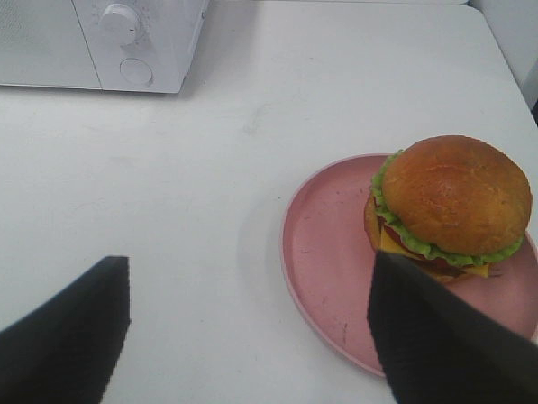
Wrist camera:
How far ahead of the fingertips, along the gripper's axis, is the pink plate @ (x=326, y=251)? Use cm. 24.3 cm
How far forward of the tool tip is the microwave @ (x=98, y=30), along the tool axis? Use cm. 39.3 cm
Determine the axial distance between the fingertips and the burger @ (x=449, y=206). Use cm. 18.3 cm
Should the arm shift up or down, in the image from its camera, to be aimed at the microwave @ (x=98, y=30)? up
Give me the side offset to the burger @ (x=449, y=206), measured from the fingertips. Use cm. right 14.4 cm
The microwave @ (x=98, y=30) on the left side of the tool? yes
